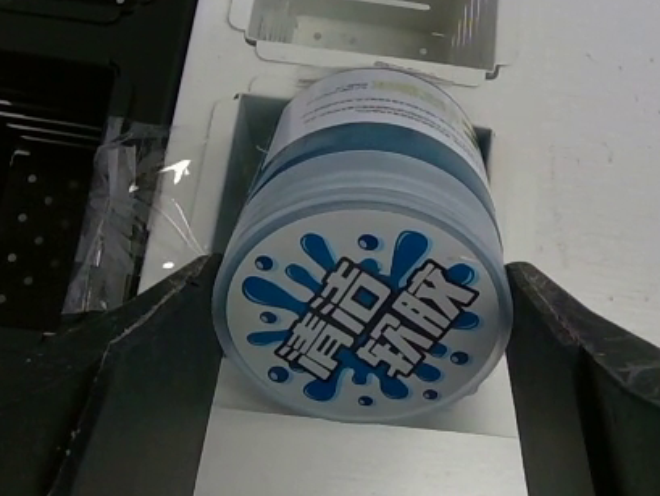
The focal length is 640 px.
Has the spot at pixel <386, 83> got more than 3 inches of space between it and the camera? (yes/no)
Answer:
Yes
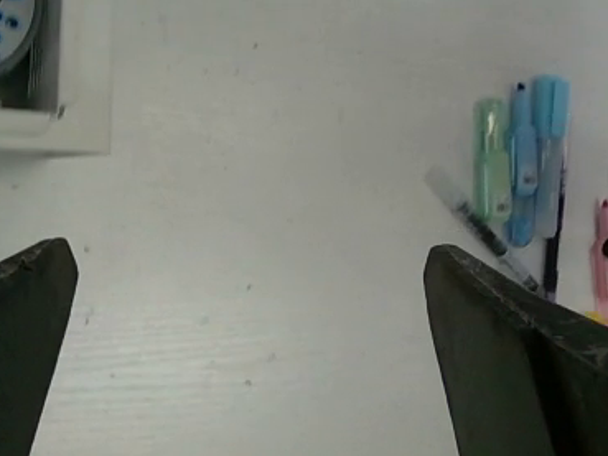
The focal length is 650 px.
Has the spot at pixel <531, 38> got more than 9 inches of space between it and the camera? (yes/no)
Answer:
Yes
